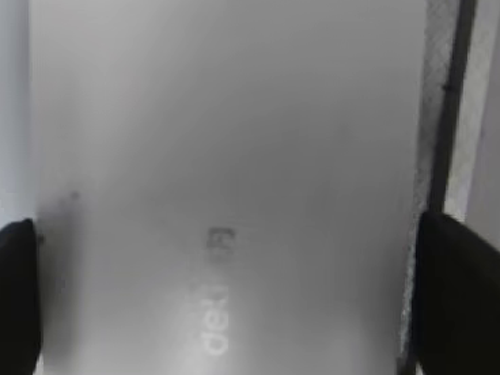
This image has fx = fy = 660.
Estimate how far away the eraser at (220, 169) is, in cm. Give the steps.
True span ~ 6.3 cm
Edge pixels: (36, 169), (415, 169)
Apparent span = 415 - 36 = 379 px
Depth = focal length * true span / apparent span = 660 * 6.3 / 379 = 11.0 cm
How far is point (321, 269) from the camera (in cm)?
11.4
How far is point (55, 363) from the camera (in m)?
0.117
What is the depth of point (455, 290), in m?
0.102
